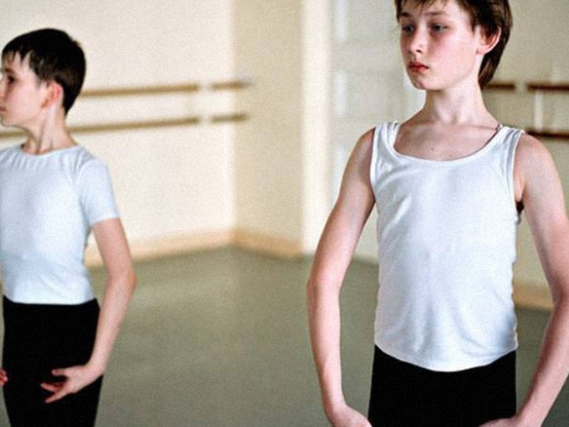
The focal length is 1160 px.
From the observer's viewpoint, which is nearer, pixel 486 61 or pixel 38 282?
pixel 486 61

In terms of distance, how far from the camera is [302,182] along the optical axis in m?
6.54

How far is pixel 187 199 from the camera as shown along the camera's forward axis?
6.80 metres

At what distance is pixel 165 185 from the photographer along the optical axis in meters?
6.68

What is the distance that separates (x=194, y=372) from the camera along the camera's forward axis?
4.30 meters

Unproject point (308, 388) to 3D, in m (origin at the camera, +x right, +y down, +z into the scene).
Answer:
(0.08, 0.61, 4.06)

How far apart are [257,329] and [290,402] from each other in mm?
1029

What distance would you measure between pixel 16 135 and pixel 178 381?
232 centimetres

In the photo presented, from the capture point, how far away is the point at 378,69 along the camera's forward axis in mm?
6250

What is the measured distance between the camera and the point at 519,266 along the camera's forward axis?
17.7 feet

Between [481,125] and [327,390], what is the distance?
0.42 m

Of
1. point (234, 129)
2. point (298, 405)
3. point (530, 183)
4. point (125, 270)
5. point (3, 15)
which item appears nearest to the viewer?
point (530, 183)

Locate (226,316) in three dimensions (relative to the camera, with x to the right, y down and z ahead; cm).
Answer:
(-26, 46, 517)

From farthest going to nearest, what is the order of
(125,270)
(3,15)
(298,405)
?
(3,15) > (298,405) > (125,270)

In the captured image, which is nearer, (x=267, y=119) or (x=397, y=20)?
(x=397, y=20)

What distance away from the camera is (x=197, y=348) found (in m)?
4.64

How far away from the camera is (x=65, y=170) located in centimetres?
235

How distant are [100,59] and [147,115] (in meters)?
0.46

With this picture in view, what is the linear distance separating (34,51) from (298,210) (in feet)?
13.7

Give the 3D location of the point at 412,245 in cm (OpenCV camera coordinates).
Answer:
(17, 4, 155)

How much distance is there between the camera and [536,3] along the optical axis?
518 centimetres

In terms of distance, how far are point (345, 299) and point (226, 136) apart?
72.6 inches
